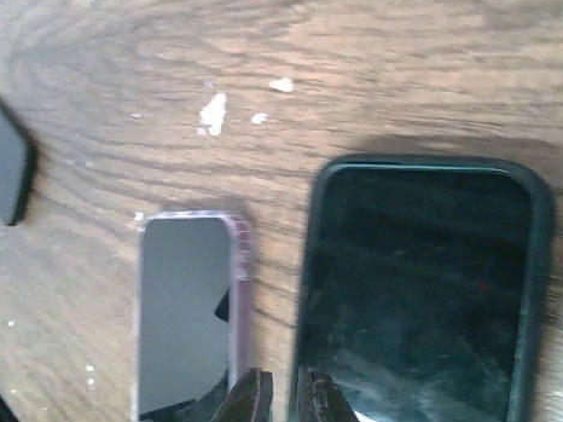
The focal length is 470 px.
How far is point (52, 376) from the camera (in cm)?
33.3
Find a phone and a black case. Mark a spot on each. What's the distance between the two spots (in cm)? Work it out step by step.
Phone: at (425, 276), depth ≈ 13.6 cm
Black case: at (543, 218), depth ≈ 11.7 cm
Offset across the image ≈ 2.9 cm
Depth offset = 13.6 - 11.7 = 1.9 cm
Distance = √(offset across the image² + depth offset²) = √(2.9² + 1.9²) = 3.5 cm
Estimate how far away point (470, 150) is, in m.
0.139
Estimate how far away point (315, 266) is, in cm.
16.3
